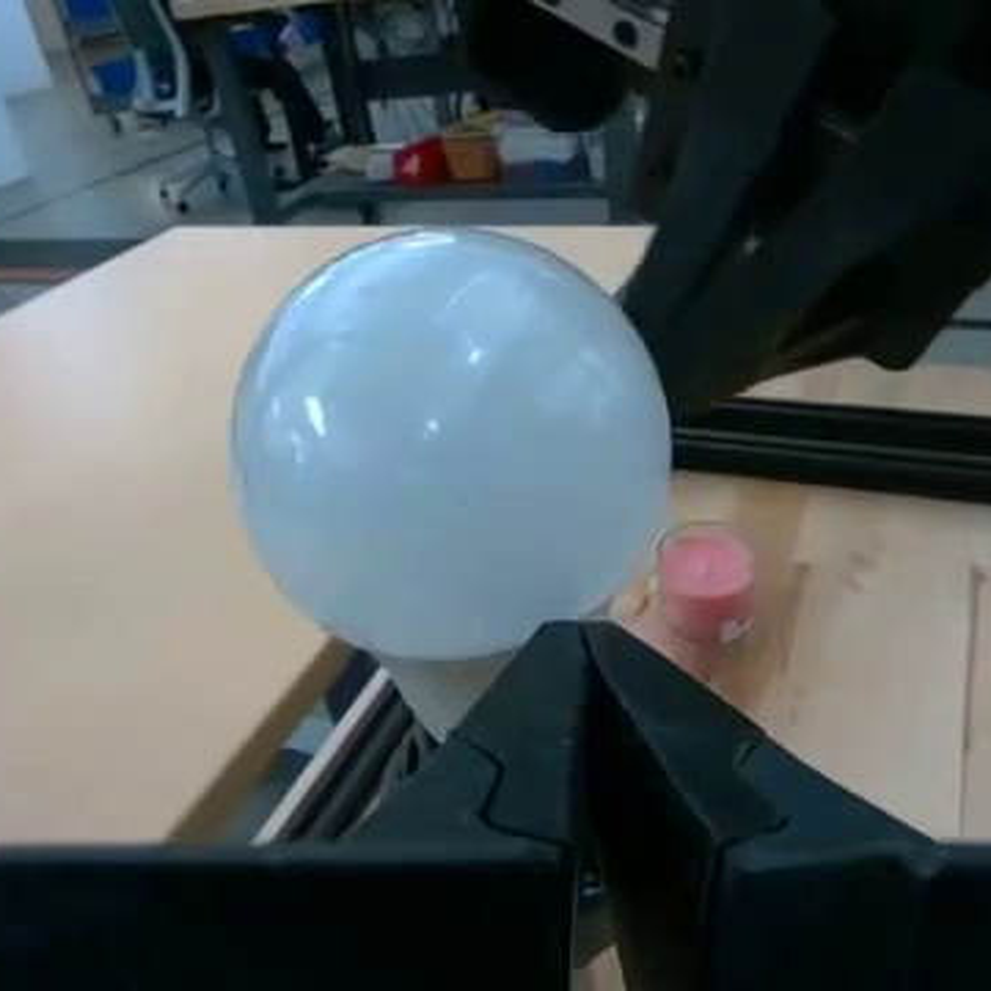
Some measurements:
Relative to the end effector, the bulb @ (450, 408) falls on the left.
